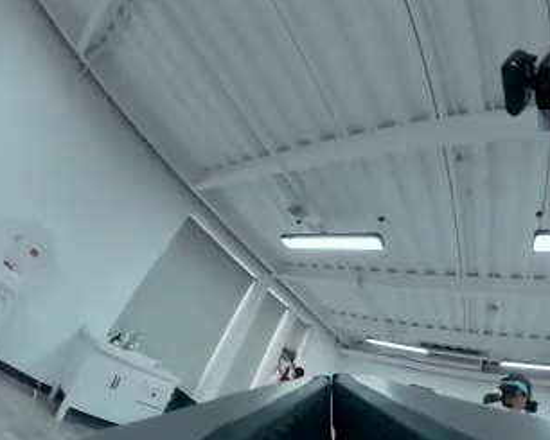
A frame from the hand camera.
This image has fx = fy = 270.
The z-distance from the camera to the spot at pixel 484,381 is 3.2 m.
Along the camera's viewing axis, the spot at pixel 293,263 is 4.2 m out.
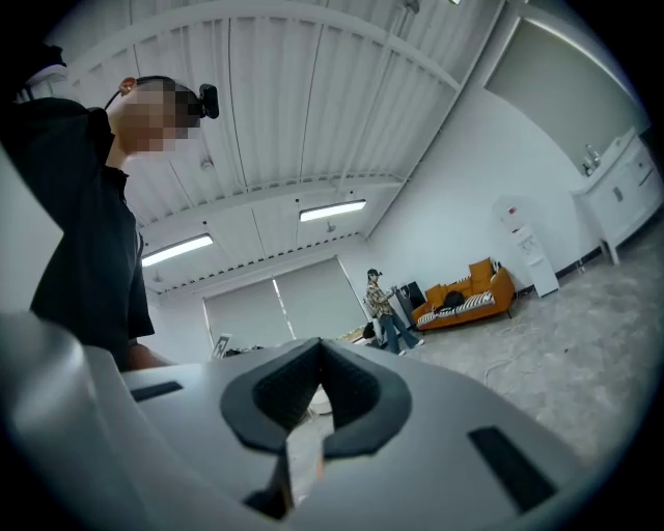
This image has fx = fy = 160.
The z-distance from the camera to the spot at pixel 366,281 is 4.0 m.
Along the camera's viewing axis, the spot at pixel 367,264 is 4.2 m out.
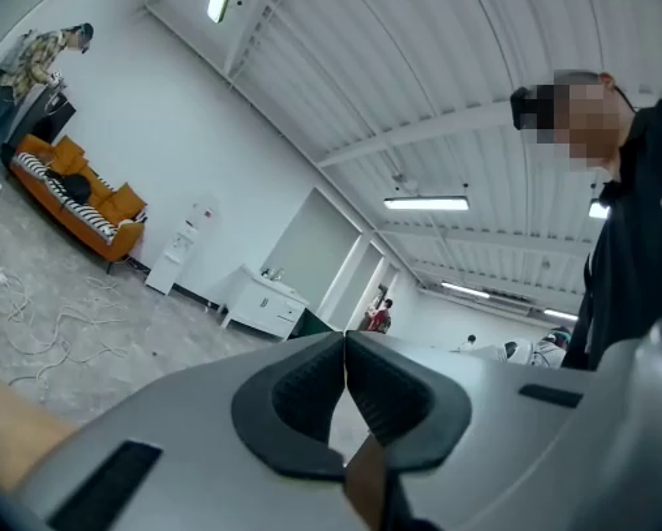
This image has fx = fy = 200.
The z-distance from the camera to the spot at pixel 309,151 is 2.8 m.
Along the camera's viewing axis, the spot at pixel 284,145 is 2.7 m out.
